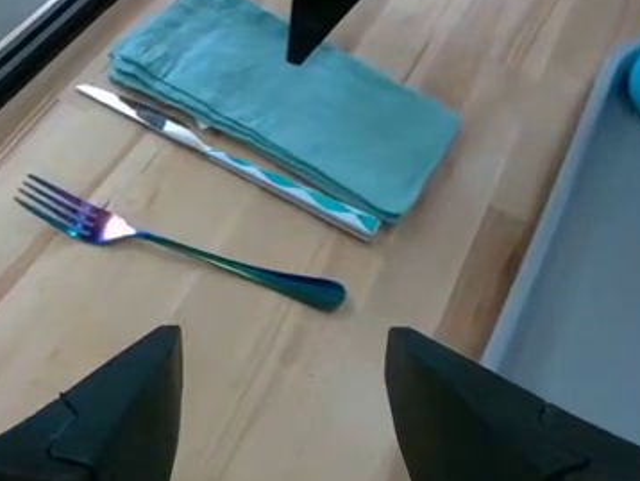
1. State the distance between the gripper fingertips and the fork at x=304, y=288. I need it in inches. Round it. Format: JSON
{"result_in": 9}
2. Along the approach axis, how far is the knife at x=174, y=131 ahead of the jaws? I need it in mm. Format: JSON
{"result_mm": 309}
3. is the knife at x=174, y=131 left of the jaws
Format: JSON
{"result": true}
